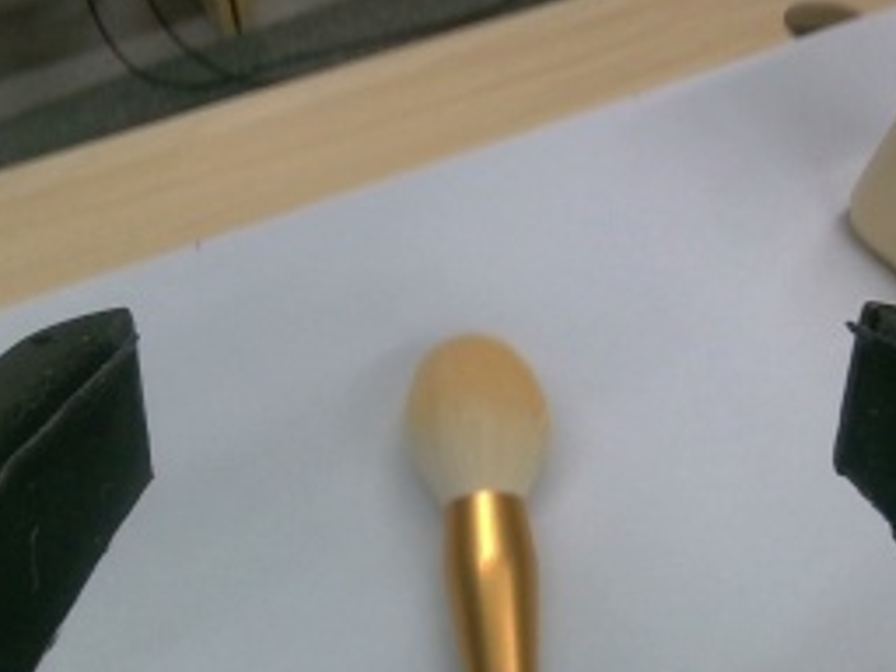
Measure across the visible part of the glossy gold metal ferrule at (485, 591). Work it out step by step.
Real size ≈ 2.2 cm
Endpoints: (449, 596), (536, 586)
Size in the image = √((536 - 449)² + (596 - 586)²) = 88 px
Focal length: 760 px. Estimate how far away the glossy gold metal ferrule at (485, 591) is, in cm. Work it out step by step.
Depth = focal length × real size / size in the image = 760 × 2.2 / 88 = 19.0 cm
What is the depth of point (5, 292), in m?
0.301
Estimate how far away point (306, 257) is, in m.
0.283
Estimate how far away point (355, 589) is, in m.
0.211
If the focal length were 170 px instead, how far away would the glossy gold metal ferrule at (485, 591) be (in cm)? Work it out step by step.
Depth = focal length × real size / size in the image = 170 × 2.2 / 88 = 4.3 cm
